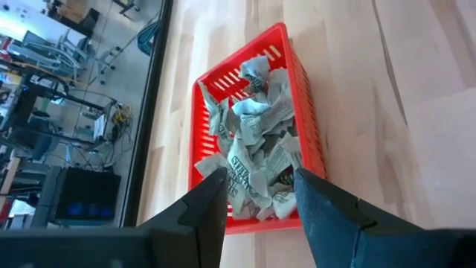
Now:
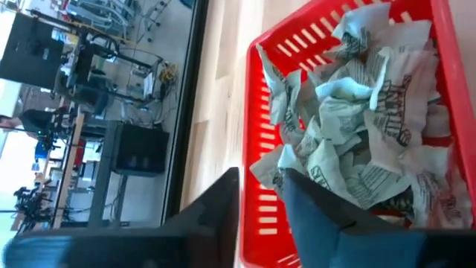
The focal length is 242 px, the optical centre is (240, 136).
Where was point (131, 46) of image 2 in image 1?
[81, 88]
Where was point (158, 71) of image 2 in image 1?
[111, 112]
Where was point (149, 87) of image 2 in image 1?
[100, 129]
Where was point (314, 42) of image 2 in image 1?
[239, 80]
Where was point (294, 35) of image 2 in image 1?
[224, 75]
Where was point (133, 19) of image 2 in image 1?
[86, 62]
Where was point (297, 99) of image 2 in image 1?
[227, 117]
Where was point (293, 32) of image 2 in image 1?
[223, 73]
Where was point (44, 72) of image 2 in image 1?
out of view
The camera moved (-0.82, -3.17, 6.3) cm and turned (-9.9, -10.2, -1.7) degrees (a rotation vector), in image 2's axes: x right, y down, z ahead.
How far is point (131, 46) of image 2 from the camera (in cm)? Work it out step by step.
Same point in image 1: (81, 88)
Lens distortion: small
With the camera's turn undone = (81, 88) rotated by (9.9, 10.2, 1.7) degrees = (133, 45)
Shift in x = 133 - 131 = 2 px, too small to triangulate
Estimated depth ≈ 367.5 cm
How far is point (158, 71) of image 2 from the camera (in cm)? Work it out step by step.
Same point in image 1: (111, 112)
Lens distortion: small
With the camera's turn undone = (111, 112) rotated by (9.9, 10.2, 1.7) degrees = (160, 69)
Shift in x = 160 - 158 = 2 px, too small to triangulate
Estimated depth ≈ 310.9 cm
